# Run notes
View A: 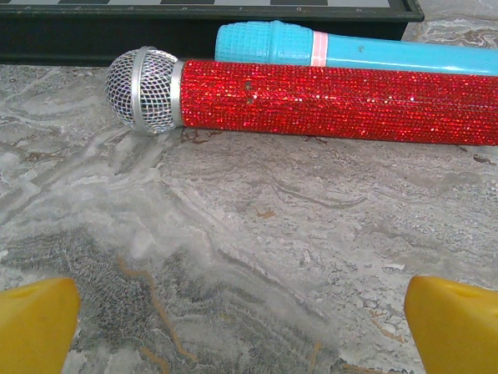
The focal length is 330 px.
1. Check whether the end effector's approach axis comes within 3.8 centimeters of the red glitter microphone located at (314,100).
No
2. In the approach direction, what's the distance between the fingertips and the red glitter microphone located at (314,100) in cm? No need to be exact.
11
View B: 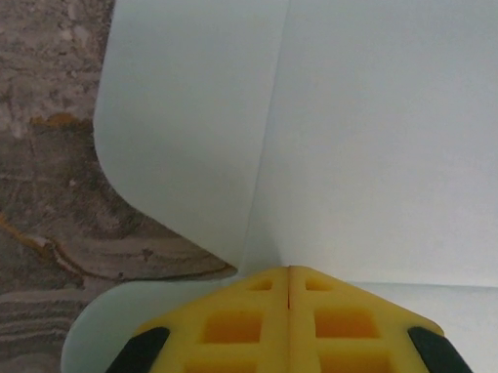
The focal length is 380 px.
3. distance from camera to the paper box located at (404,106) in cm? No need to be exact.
11
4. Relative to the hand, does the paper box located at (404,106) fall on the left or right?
right
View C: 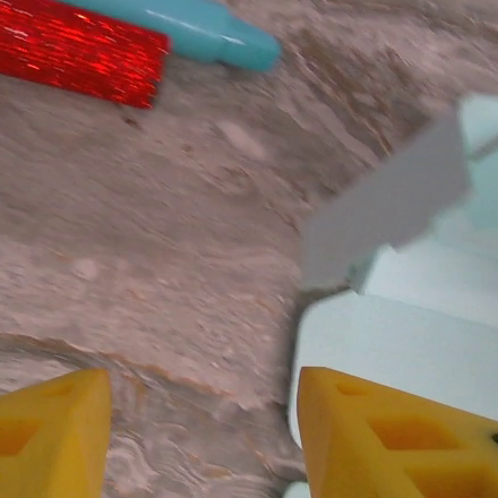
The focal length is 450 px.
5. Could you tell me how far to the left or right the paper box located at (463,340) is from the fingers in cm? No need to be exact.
right: 16
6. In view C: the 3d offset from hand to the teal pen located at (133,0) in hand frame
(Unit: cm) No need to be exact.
left: 3, up: 8, forward: 18
